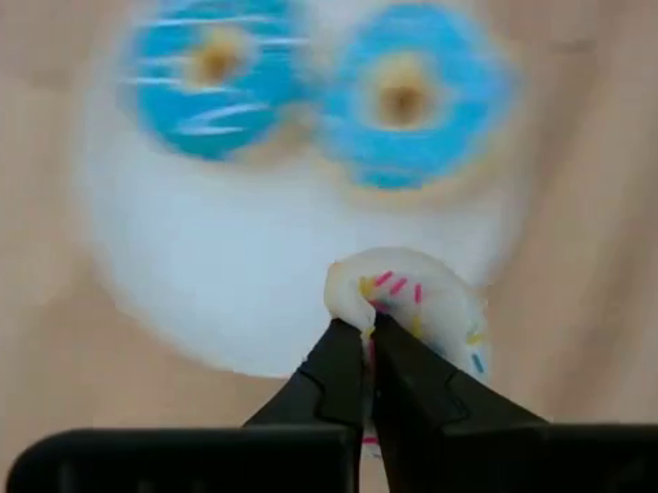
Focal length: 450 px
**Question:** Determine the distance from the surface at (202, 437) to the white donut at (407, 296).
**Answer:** 0.080 metres

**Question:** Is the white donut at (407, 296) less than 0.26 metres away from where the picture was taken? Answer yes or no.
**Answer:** yes

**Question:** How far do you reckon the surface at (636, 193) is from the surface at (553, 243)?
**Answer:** 0.045 metres

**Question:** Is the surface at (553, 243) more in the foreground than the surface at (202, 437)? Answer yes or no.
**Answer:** no

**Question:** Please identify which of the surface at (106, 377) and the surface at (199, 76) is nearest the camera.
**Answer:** the surface at (199, 76)

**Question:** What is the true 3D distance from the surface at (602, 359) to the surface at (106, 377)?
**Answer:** 0.241 metres

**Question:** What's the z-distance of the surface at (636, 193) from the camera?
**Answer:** 0.210 metres

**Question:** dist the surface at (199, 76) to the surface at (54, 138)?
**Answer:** 0.095 metres

